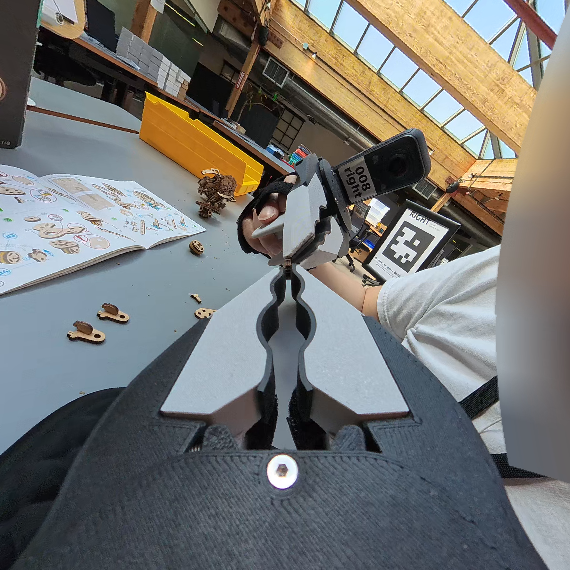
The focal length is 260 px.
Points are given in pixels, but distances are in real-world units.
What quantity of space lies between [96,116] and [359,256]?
15.074 feet

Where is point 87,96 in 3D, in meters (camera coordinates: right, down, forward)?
(-0.514, -0.490, 0.701)

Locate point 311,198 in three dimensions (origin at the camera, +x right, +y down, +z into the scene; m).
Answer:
(0.019, -0.060, 0.184)

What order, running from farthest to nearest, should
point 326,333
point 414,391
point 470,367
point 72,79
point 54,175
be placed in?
point 72,79 > point 54,175 > point 470,367 > point 326,333 > point 414,391

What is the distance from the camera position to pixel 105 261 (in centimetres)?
25.7

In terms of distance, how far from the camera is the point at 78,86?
3.262m

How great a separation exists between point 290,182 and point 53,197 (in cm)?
24.4

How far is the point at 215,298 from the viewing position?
307 millimetres

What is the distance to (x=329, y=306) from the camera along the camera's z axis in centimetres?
10.1

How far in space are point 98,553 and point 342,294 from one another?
39.8 cm

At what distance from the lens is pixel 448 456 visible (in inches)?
2.12

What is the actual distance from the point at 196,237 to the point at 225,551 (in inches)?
16.00

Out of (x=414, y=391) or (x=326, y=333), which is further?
(x=326, y=333)

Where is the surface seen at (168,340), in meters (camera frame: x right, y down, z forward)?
(-0.099, 0.048, 0.222)

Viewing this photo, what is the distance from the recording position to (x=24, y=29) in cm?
26.6

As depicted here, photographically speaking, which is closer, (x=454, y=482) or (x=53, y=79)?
(x=454, y=482)

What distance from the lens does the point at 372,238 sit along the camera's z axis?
4857mm

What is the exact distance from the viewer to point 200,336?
0.088 metres

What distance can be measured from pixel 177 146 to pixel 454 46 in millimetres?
4826

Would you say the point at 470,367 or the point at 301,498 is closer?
the point at 301,498

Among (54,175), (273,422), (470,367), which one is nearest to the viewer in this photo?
(273,422)

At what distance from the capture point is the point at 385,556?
0.127ft

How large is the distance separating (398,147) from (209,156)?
0.557 m
